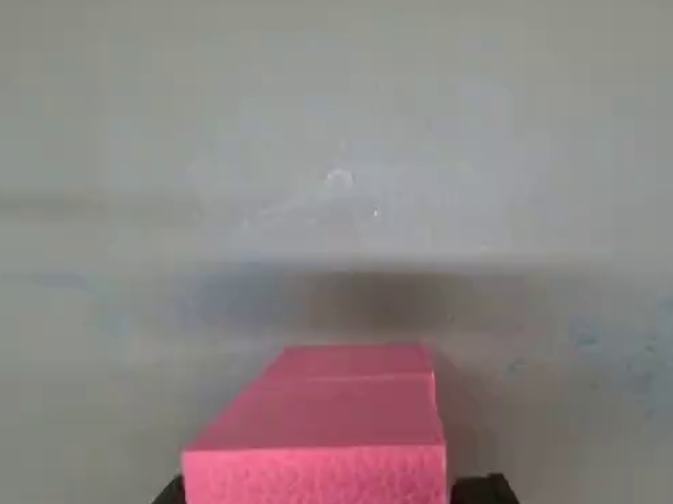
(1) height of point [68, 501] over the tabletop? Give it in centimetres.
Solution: roughly 0.0 centimeters
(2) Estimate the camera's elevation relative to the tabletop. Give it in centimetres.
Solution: roughly 23.3 centimeters
